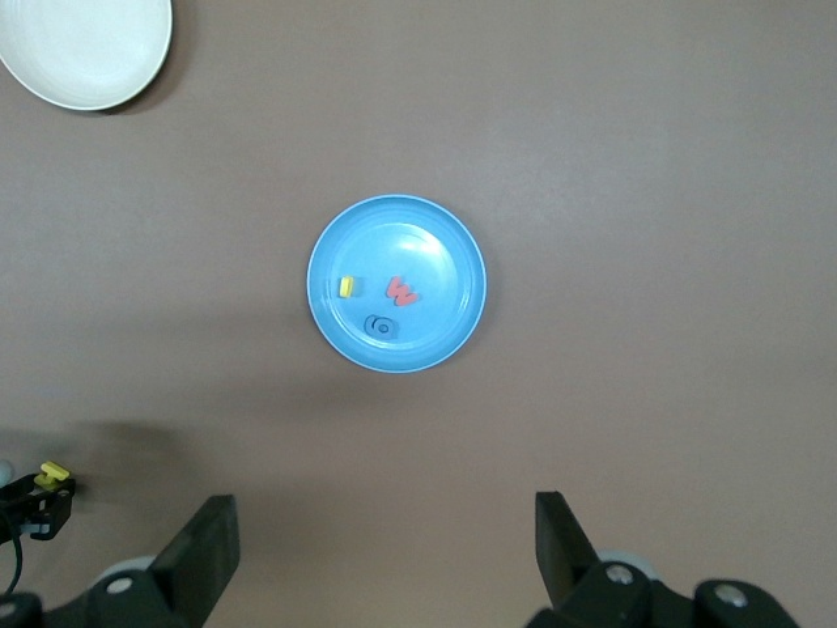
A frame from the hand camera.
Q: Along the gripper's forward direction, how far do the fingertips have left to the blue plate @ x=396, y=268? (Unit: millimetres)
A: It's 419 mm.
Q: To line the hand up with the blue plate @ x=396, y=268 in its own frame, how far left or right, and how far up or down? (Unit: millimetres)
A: You'd move 13 mm to the left and 65 mm up.
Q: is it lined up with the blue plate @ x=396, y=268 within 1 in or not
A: No
